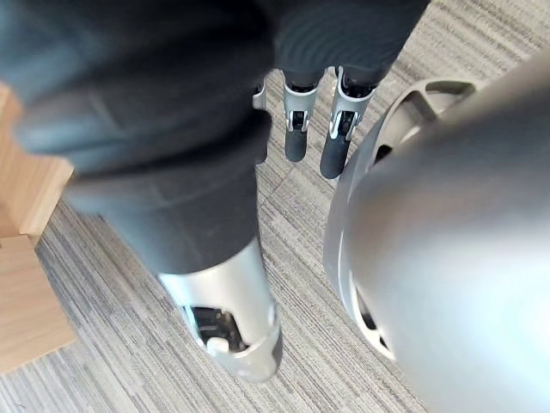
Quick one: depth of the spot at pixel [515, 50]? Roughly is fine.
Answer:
451 mm.
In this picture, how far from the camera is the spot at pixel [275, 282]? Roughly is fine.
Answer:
661 mm.
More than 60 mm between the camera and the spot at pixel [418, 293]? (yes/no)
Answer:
Yes.
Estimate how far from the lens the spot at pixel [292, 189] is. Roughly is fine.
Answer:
626 mm.
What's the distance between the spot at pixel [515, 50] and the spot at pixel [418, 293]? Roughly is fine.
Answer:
620 mm.
